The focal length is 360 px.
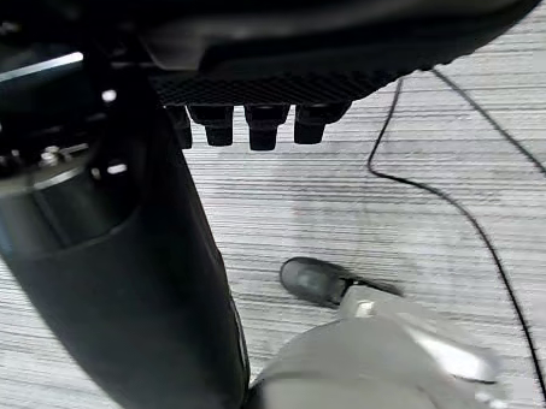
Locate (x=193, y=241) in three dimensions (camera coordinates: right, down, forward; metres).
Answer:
(-0.014, 0.007, 0.064)

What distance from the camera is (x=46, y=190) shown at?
4.5 cm

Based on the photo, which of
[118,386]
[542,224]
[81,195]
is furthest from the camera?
[542,224]

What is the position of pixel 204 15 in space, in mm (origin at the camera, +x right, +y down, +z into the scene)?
(-10, -27, 52)

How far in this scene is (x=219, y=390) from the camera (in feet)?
0.283

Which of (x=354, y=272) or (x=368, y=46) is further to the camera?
(x=354, y=272)

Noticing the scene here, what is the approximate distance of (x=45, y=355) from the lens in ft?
2.241

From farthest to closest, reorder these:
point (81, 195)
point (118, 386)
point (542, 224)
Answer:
1. point (542, 224)
2. point (118, 386)
3. point (81, 195)

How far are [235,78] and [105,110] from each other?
2.6 centimetres

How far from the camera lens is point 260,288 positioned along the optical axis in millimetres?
629

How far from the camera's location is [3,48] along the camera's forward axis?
0.159 ft

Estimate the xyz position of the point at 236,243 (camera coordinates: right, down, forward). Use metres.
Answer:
(-0.065, 0.070, 0.644)

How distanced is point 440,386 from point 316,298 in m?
0.455

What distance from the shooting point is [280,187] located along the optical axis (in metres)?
0.641

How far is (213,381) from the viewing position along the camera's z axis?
3.24 inches

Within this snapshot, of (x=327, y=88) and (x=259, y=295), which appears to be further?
(x=259, y=295)

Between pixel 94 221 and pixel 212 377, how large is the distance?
0.050 metres

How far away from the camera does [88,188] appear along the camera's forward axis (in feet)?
0.155

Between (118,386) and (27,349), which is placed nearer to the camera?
(118,386)

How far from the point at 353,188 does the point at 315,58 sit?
57.4 centimetres

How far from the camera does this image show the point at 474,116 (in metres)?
0.605

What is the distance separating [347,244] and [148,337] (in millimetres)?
570

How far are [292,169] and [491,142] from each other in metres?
0.308
